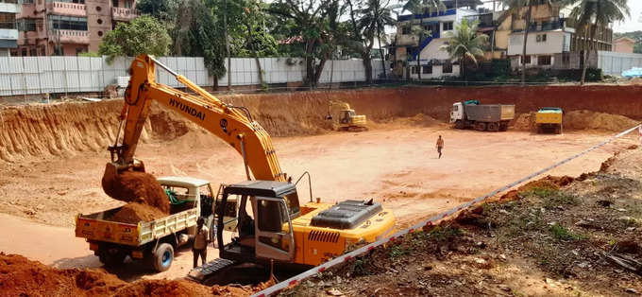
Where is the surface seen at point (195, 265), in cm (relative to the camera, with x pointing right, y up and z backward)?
(-250, -233, -1021)

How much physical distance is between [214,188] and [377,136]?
1846 cm

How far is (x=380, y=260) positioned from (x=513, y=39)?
159ft

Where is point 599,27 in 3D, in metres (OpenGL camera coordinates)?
(25.15, 10.89, -46.25)

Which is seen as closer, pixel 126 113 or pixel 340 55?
pixel 126 113

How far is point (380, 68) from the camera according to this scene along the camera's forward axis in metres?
56.9

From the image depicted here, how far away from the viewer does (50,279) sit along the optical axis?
23.1ft

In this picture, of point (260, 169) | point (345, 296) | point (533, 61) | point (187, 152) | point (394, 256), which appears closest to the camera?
point (345, 296)

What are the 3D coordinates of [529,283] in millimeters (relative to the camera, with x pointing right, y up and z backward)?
(2383, -1540, -5852)

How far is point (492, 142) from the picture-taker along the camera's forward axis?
33062mm

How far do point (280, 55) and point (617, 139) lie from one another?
90.7ft

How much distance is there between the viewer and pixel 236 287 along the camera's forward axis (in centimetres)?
777

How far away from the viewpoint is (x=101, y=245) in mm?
11516

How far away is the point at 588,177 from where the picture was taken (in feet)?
41.3

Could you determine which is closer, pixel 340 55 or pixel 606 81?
pixel 606 81

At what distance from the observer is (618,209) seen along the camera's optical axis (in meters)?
9.07

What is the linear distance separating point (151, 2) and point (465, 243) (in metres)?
45.1

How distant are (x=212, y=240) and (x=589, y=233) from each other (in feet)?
24.0

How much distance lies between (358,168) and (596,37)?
37.9m

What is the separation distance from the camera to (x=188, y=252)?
13250mm

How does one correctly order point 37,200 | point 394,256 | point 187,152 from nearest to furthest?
point 394,256 → point 37,200 → point 187,152

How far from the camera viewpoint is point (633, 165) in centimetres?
1371

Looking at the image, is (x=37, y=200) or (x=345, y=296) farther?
(x=37, y=200)
